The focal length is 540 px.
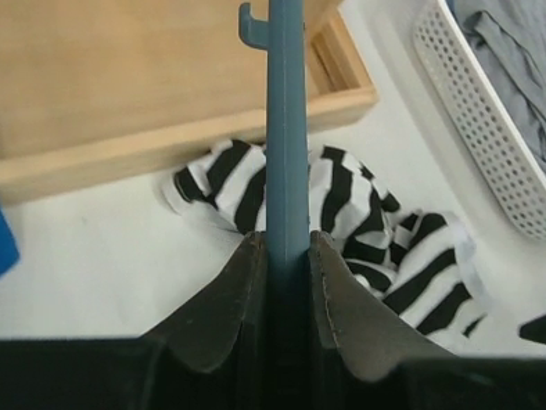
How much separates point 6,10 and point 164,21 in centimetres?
13.9

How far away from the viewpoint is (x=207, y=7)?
1.778 ft

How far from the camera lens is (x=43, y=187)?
1.357ft

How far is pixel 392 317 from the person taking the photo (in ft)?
0.292

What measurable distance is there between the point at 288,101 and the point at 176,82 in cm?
38.9

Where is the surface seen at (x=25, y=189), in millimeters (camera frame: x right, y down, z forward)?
(-184, -12, 404)

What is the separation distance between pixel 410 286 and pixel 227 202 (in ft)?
0.544

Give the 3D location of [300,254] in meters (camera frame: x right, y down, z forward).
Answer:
(0.006, 0.011, 0.124)

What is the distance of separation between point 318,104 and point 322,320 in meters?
0.418

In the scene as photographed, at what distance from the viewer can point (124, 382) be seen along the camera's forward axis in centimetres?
3.5

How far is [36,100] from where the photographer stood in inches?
17.73

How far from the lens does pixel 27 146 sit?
43.6 centimetres

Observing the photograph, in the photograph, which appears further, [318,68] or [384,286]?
[318,68]

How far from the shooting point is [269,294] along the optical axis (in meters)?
0.120

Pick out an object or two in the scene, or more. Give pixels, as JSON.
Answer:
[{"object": "slate blue-grey hanger", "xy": [283, 47]}]

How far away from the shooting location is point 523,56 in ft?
1.916

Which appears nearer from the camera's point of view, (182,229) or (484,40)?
(182,229)

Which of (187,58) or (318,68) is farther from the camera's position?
(318,68)
